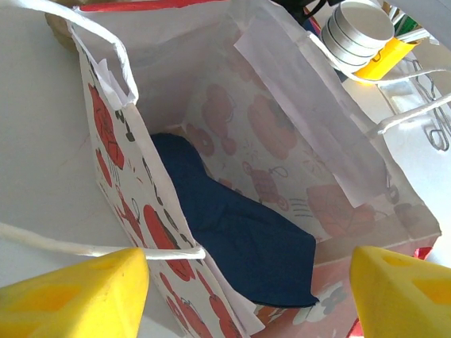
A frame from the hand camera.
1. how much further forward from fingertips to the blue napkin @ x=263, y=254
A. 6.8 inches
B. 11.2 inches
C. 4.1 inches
C
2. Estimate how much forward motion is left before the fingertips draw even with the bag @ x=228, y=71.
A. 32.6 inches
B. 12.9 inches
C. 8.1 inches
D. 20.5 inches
C
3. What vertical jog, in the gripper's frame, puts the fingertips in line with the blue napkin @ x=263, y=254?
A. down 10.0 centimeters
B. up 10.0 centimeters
A
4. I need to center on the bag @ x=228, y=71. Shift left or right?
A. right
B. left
B
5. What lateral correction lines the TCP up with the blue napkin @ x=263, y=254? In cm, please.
Right 1.2 centimeters.
